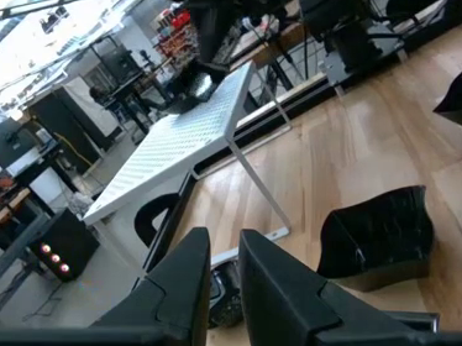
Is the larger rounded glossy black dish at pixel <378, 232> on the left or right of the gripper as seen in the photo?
Right for the larger rounded glossy black dish at pixel <378, 232>.
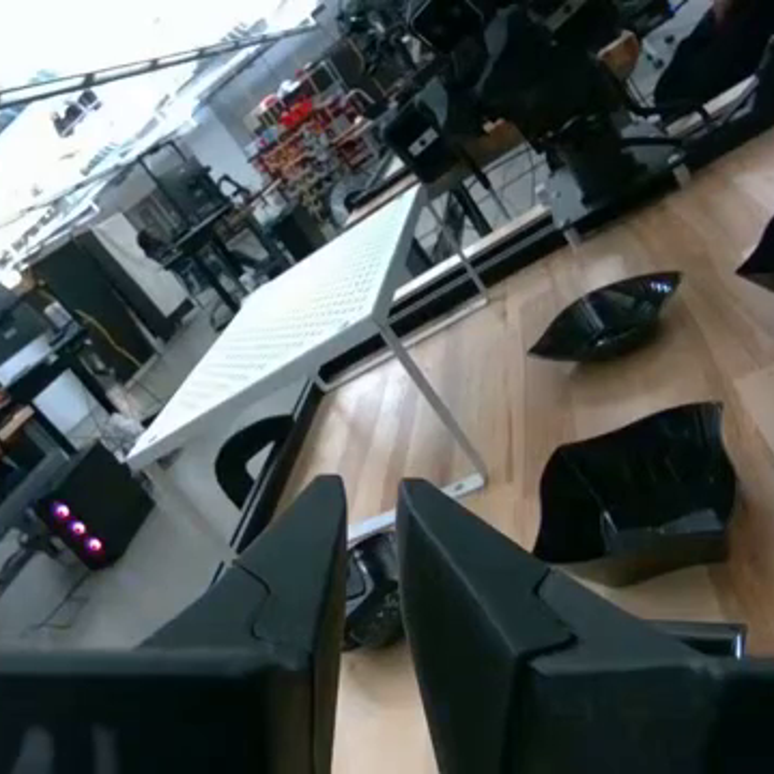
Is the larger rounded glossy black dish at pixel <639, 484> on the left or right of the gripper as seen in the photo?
Right for the larger rounded glossy black dish at pixel <639, 484>.
